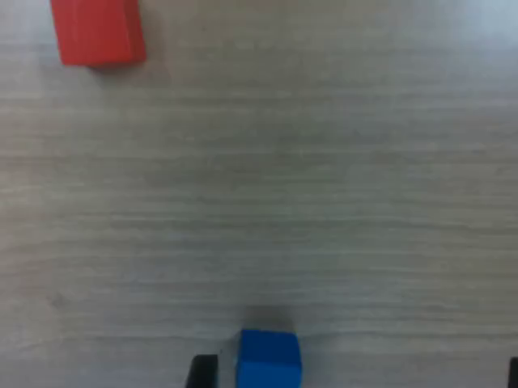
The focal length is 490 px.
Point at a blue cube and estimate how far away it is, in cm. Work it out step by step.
Pixel: (269, 363)
Edge pixels: (239, 358), (300, 358)
Size in pixels = 300 − 239 = 61 px
True size ≈ 2.5 cm
Distance = focal length × true size / size in pixels = 490 × 2.5 / 61 = 20.1 cm
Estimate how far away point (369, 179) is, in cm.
21.2
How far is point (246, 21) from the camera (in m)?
0.197
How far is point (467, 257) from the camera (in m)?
0.221
